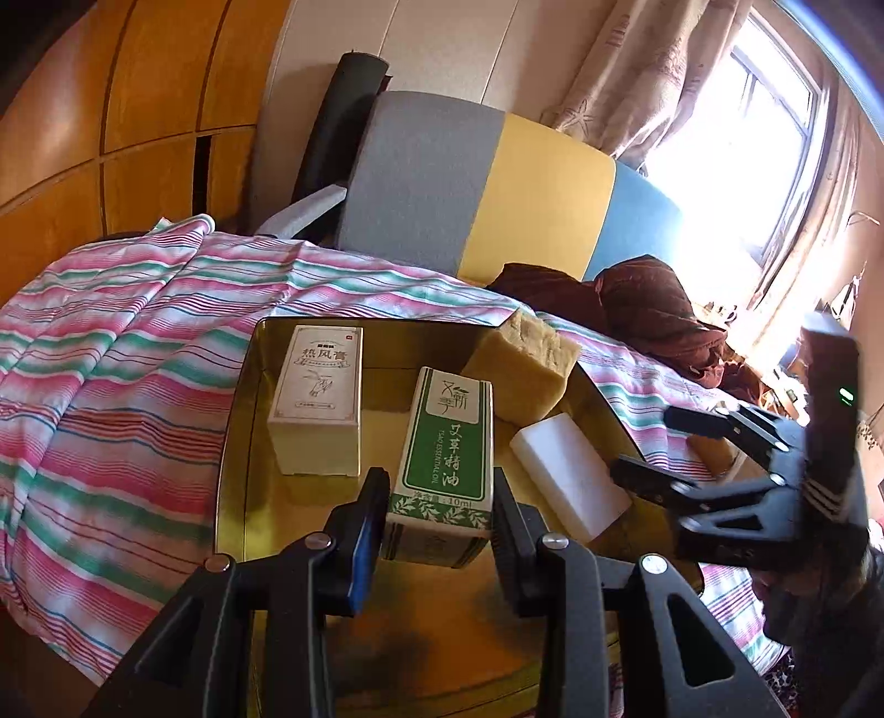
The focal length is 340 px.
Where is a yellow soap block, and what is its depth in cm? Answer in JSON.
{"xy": [523, 357], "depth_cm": 23.8}
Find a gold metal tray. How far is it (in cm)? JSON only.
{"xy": [434, 644], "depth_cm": 14.8}
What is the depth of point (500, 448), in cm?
25.8
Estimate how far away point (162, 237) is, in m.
0.366
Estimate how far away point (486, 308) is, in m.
0.416
